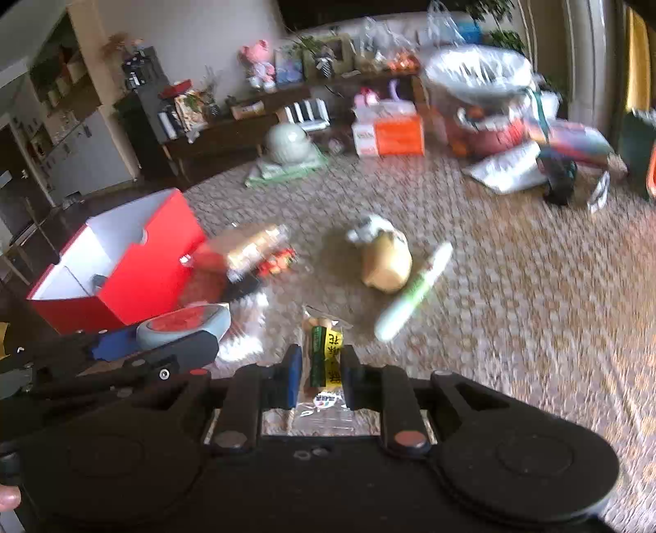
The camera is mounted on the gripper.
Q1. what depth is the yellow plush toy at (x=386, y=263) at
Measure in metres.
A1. about 0.278 metres

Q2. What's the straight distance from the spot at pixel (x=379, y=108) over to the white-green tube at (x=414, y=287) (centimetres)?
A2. about 39.5 centimetres

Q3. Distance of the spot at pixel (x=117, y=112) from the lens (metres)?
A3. about 1.960 metres

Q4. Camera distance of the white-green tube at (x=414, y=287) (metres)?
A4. about 0.280 metres

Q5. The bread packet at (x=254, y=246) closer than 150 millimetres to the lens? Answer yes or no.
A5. no

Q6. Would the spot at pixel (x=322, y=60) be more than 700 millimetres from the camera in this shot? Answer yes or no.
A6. yes

